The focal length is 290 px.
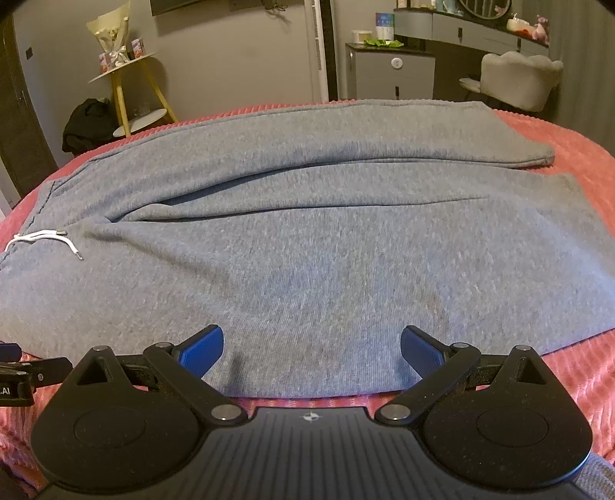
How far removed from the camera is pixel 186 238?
0.268 meters

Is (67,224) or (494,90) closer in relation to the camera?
(67,224)

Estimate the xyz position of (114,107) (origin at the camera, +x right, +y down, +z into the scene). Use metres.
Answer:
(-1.500, -1.185, 1.535)

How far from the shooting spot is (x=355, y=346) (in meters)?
0.191

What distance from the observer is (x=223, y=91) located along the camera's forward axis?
1.753 m

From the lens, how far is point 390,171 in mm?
320

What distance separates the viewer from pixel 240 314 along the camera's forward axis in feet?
0.700

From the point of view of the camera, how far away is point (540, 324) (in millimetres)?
180

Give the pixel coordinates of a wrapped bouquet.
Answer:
[110,39]

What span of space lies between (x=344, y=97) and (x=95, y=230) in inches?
64.99

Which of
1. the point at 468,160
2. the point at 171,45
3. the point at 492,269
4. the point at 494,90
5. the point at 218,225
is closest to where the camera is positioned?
the point at 492,269

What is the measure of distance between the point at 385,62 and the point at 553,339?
5.153ft

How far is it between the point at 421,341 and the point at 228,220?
0.228 metres

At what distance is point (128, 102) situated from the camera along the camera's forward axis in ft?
5.412

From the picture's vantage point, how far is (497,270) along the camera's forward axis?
0.722 ft

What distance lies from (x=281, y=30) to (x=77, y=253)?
1945mm

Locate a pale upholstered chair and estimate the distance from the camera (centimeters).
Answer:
(519, 81), 94.5 centimeters

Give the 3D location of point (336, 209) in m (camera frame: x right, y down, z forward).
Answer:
(0.023, -0.053, 0.274)

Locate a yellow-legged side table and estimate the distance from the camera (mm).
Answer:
(120, 102), 1359 mm

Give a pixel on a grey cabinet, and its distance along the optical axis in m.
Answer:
[392,73], 1.265 m

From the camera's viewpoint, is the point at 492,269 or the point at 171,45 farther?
the point at 171,45
